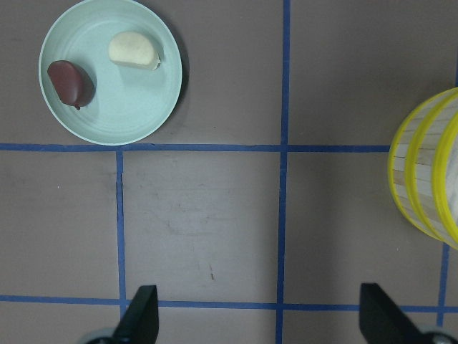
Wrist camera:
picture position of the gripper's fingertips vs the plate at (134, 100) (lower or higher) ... Lower
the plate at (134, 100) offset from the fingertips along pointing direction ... 331 millimeters
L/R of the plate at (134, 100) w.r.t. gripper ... Left
